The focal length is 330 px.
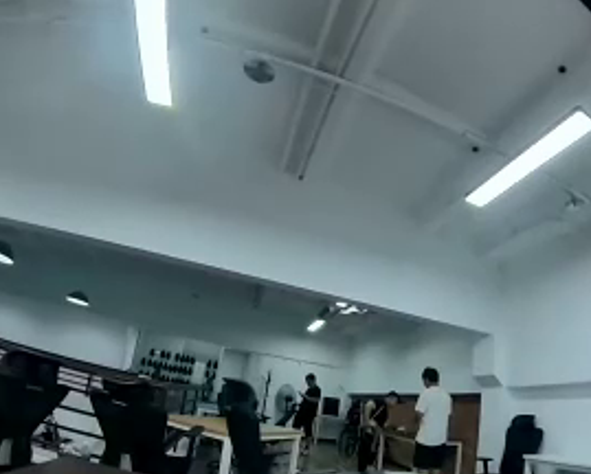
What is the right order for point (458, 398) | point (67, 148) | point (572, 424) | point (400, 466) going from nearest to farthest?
point (572, 424), point (67, 148), point (458, 398), point (400, 466)

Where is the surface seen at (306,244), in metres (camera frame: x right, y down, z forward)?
(0.105, 0.073, 3.274)

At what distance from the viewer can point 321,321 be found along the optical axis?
4.60 m

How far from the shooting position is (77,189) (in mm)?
3017

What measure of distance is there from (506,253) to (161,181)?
382.0 cm

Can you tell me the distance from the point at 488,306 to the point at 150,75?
156.81 inches

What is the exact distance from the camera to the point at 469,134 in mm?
2128

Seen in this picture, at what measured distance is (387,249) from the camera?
346.9 cm

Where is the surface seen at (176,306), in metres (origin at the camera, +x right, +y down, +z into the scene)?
(-1.701, 0.938, 4.580)

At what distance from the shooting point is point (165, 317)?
4496mm

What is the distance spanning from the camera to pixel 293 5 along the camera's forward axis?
214.6 cm

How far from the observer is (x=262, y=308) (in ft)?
15.75

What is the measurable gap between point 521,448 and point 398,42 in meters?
3.88

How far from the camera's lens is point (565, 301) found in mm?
2559

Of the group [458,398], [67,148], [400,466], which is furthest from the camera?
[400,466]

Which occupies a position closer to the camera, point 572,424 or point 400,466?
point 572,424

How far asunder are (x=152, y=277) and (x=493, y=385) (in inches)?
188.16

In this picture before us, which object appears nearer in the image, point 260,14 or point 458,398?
point 260,14

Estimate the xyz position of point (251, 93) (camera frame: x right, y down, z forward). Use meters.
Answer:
(-0.397, -1.258, 2.885)

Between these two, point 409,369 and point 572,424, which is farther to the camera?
point 409,369

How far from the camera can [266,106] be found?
2.99 m

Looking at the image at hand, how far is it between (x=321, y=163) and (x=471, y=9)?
190.2cm

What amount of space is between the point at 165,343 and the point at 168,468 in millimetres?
2975
